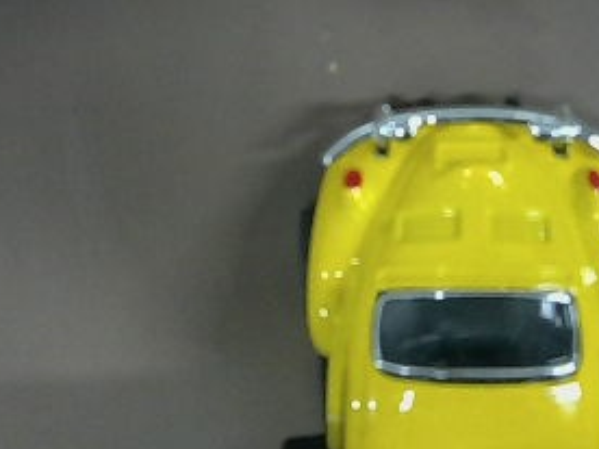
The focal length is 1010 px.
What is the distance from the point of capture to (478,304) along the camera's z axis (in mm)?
131

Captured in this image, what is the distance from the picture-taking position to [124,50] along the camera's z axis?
14.7 cm

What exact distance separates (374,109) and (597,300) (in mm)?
42

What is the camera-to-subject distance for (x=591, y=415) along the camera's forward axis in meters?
0.13

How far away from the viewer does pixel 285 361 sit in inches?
6.63

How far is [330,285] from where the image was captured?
140 mm

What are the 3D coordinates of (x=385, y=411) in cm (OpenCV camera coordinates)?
(1.1, 2.4, 13.2)

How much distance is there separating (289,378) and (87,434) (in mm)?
36

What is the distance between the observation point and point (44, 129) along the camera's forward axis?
0.15 metres

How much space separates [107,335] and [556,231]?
0.08 metres

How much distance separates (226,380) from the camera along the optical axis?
171mm

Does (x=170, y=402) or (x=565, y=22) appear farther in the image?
(x=170, y=402)

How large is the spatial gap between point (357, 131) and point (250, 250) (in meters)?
0.03

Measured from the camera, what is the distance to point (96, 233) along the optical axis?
0.16 metres

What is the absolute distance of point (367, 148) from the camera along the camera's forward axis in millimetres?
142

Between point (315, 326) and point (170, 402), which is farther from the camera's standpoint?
point (170, 402)

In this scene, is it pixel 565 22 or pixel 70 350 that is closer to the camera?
pixel 565 22

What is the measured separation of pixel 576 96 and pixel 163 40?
0.199 feet

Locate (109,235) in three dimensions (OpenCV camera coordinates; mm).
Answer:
(-29, 2, 160)

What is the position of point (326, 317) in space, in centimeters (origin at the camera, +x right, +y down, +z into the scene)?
(0.4, 1.3, 14.1)
